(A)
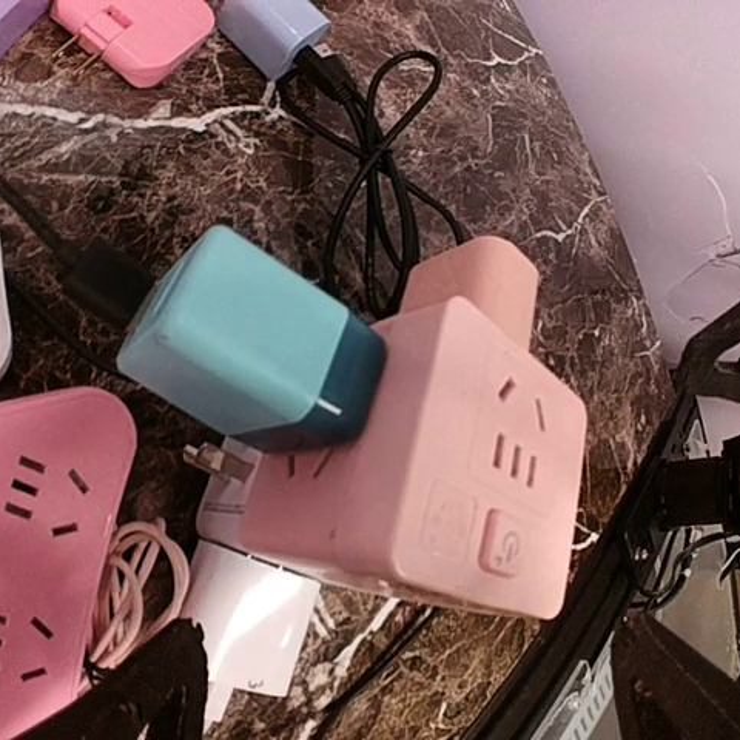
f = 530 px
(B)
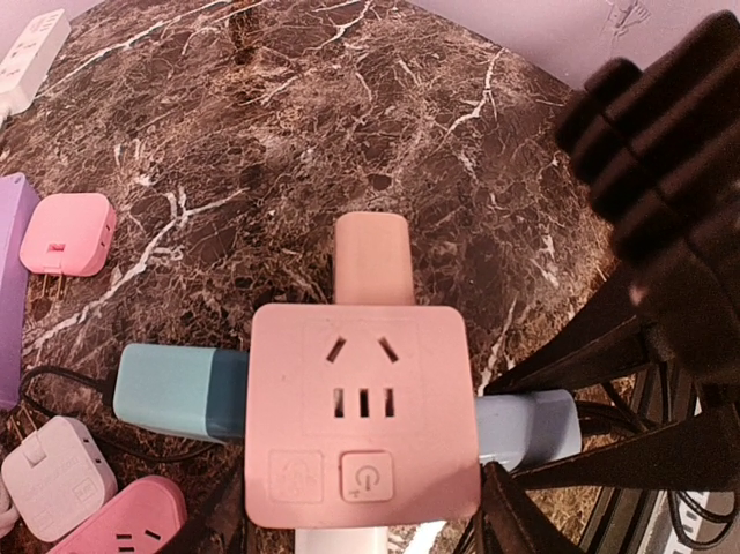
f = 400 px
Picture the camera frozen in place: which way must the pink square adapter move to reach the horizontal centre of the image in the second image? right
